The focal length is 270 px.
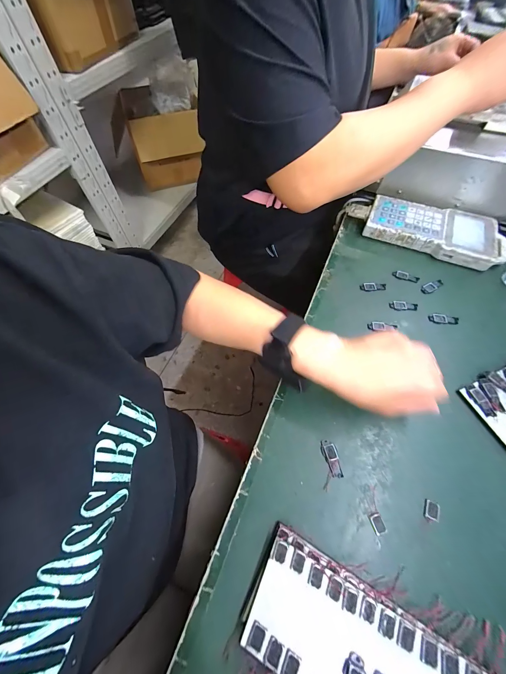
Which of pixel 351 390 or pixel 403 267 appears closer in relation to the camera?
pixel 351 390

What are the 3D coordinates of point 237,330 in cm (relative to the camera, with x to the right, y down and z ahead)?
(-2.0, -1.3, 31.2)

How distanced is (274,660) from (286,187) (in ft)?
1.623

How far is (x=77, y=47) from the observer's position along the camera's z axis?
0.563 m

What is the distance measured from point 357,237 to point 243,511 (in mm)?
461

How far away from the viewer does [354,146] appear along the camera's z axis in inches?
12.82

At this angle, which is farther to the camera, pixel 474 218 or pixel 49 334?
pixel 474 218

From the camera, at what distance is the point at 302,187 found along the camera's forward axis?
0.353 metres

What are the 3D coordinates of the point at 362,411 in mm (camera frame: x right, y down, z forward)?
(135, 88, 355)

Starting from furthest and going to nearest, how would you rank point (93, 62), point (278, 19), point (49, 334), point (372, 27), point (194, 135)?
point (194, 135)
point (93, 62)
point (372, 27)
point (278, 19)
point (49, 334)

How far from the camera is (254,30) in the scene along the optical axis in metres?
0.271

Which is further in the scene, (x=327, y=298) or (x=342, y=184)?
(x=327, y=298)

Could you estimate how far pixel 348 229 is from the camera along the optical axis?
0.494m

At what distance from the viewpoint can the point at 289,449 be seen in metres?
0.341

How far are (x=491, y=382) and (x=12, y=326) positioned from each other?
49.3 centimetres

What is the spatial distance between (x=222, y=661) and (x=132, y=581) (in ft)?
0.357

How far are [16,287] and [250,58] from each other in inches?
14.56

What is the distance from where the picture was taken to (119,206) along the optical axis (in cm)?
90.0

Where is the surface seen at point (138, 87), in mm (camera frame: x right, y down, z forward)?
(-529, -1163, 1073)

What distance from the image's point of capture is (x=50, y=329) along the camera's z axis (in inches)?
6.40

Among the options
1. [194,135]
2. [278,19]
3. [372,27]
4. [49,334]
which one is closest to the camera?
[49,334]

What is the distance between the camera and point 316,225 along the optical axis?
586mm

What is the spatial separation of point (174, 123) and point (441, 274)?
1.128 meters
